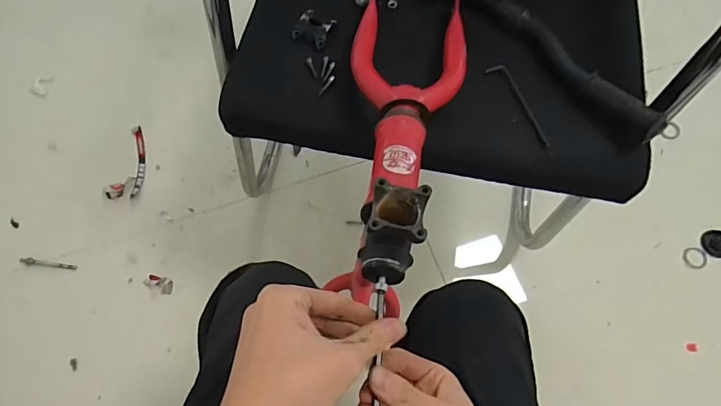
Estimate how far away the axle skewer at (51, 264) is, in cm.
94.7
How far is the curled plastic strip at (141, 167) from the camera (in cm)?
100.5
